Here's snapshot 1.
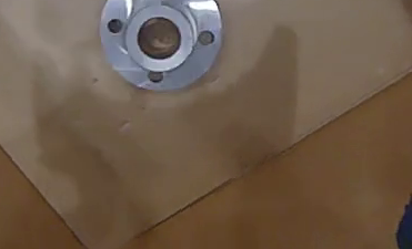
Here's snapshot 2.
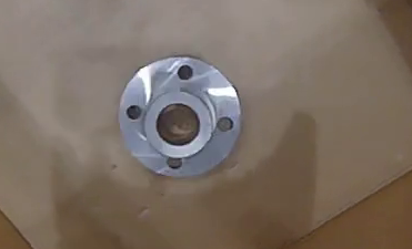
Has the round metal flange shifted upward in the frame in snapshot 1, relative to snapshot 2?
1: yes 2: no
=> 1
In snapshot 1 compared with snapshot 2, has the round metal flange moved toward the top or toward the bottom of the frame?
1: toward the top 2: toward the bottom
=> 1
